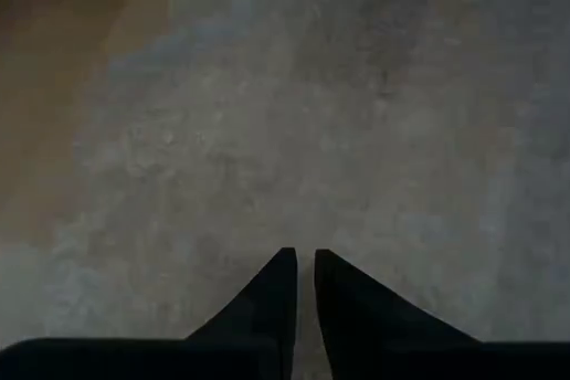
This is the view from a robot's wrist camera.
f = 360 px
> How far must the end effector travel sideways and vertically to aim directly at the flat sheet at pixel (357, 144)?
Right: 0.8 inches and up: 1.2 inches
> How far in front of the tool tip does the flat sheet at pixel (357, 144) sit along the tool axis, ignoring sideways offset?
About 1.2 inches
